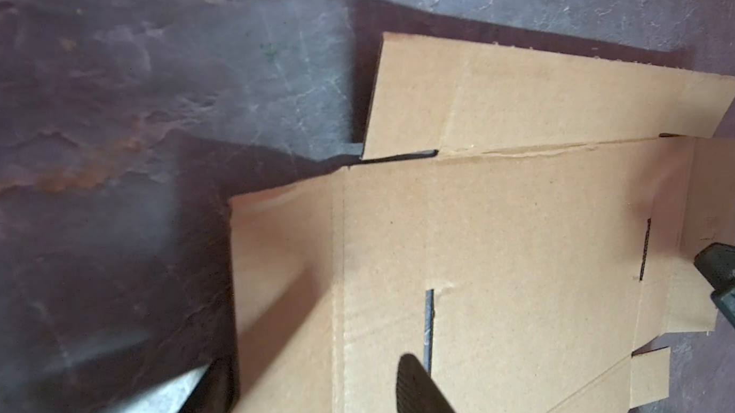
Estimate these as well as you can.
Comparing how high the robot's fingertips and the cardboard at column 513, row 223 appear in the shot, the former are lower.
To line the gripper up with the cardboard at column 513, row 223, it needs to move 89 mm right.
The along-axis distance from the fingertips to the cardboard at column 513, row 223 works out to 71 mm.
